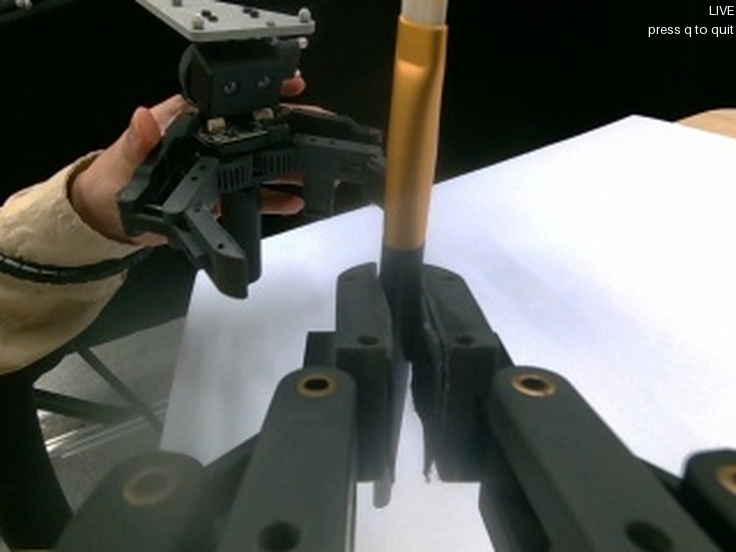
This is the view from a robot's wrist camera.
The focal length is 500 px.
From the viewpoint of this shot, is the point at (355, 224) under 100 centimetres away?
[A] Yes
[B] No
A
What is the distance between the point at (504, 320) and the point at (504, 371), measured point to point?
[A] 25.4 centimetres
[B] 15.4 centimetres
A
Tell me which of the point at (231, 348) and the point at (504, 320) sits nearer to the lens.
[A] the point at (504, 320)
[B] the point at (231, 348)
A
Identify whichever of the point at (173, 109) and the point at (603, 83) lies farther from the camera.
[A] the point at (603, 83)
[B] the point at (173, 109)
A
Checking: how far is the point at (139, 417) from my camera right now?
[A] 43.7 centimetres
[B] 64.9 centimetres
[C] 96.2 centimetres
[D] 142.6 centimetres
D
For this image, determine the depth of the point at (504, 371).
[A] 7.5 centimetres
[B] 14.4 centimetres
A
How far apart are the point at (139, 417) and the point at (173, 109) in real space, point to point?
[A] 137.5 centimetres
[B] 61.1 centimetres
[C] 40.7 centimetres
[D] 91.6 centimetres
A
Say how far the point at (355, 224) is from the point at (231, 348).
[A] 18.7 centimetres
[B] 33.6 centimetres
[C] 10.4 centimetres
A
